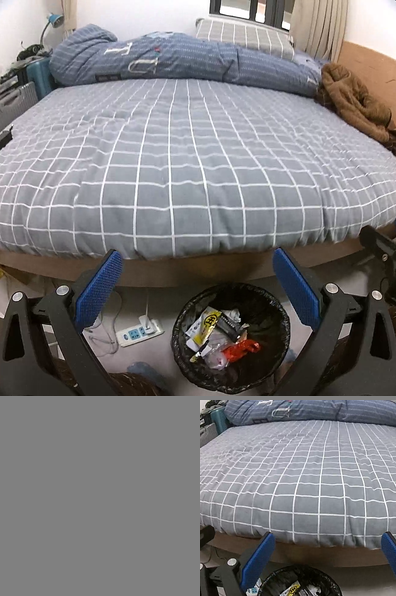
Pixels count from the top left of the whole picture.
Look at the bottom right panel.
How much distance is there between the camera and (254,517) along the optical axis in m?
0.28

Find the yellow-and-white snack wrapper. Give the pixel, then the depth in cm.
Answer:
(291, 592), 42.7 cm

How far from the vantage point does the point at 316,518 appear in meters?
0.25

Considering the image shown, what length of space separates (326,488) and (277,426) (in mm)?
744

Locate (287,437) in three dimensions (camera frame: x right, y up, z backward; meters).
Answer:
(-0.057, 0.276, -0.588)

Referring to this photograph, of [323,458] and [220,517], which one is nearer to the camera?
[220,517]

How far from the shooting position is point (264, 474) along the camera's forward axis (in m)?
0.37

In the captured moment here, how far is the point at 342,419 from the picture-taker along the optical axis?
0.79 m

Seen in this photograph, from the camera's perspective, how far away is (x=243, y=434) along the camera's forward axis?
814 millimetres

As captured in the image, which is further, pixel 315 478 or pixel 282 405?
pixel 282 405

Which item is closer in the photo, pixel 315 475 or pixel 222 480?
pixel 315 475

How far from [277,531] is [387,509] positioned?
22.7cm

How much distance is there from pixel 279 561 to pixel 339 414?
92.5cm

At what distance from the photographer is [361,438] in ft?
1.70

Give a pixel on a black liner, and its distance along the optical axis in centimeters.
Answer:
(337, 593), 33.1 centimeters

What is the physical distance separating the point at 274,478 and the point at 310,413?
28.69 inches

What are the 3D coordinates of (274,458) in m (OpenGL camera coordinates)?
(-0.082, 0.127, -0.436)

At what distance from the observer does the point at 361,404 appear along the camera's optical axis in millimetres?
683

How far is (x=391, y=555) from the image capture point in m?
0.07
